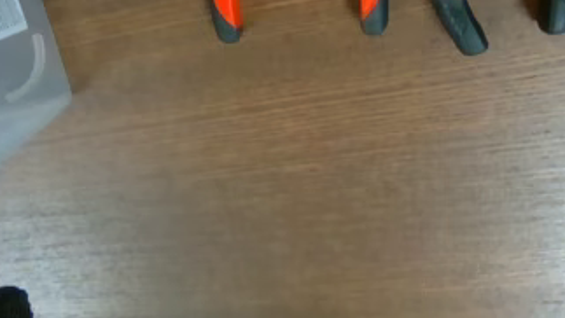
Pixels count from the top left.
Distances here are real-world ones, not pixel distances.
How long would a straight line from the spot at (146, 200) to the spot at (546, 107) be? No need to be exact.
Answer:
~195mm.
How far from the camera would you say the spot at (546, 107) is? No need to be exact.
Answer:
~237mm.
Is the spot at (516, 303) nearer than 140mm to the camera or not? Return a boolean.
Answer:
False
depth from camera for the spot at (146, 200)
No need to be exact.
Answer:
~293mm.
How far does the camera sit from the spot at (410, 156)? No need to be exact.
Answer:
~258mm.
